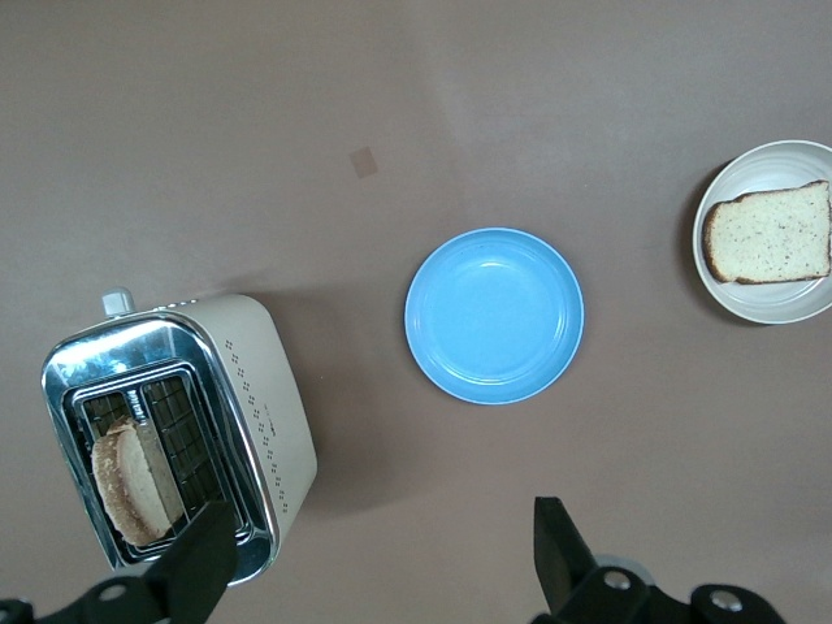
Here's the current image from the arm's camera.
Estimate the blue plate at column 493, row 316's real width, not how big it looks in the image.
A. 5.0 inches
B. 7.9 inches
B

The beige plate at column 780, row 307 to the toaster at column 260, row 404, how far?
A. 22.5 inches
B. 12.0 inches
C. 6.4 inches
A

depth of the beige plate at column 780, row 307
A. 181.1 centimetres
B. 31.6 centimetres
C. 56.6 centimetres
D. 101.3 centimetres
C

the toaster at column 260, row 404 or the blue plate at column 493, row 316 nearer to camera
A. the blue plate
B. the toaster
B

